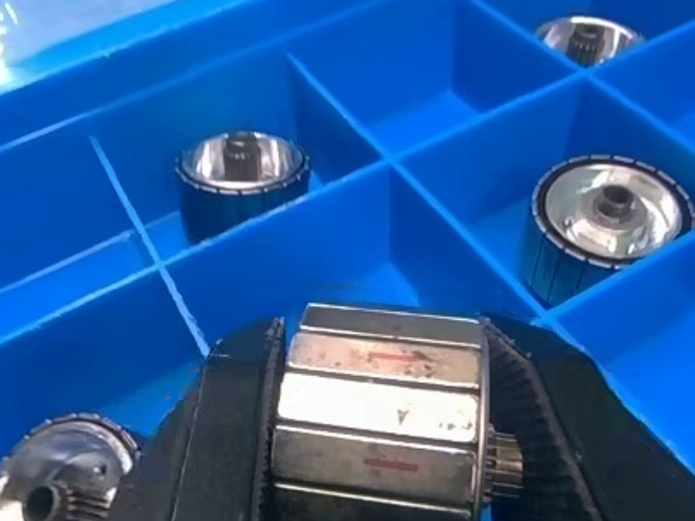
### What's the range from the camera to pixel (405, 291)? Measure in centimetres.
16.9

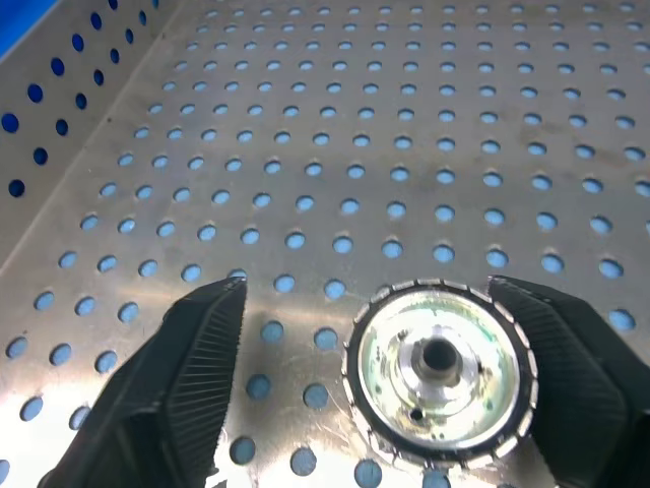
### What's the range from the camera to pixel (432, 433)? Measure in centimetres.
8.1

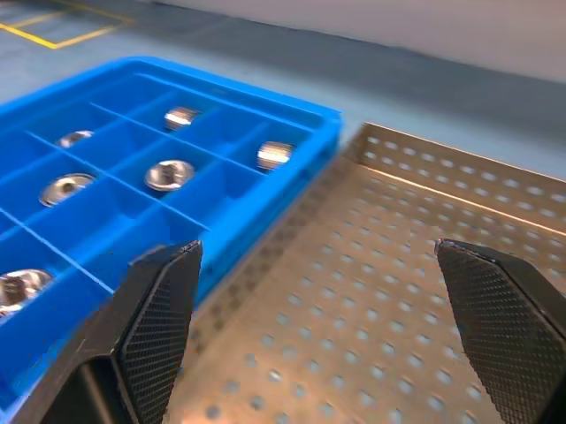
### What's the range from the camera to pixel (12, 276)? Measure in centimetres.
20.6

